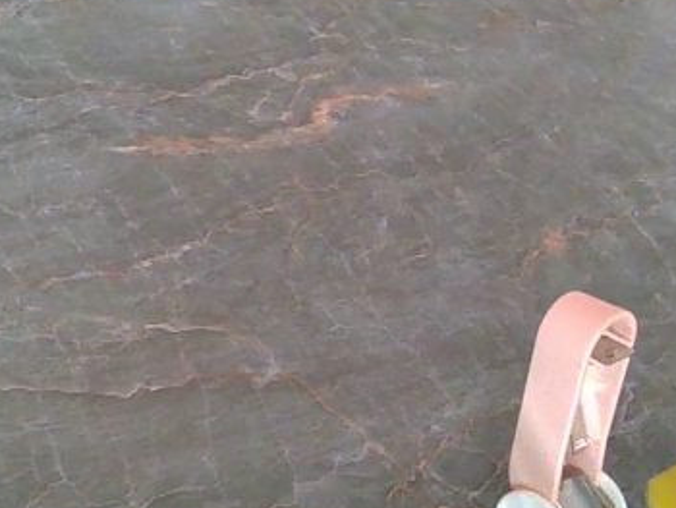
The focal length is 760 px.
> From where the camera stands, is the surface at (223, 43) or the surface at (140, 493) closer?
the surface at (140, 493)
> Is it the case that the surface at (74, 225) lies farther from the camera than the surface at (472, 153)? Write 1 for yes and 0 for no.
0
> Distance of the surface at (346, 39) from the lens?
38.7 cm
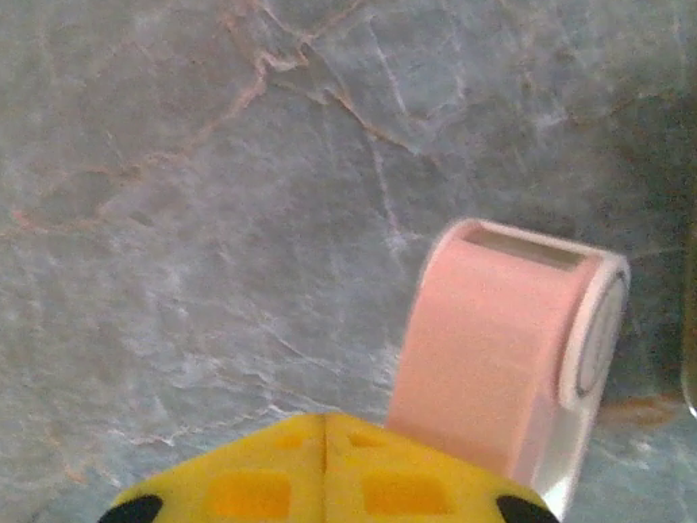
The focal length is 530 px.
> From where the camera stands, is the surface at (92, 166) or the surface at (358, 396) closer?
the surface at (358, 396)
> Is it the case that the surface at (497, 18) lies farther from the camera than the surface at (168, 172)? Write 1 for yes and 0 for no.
0
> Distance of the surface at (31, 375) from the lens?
18.5 cm
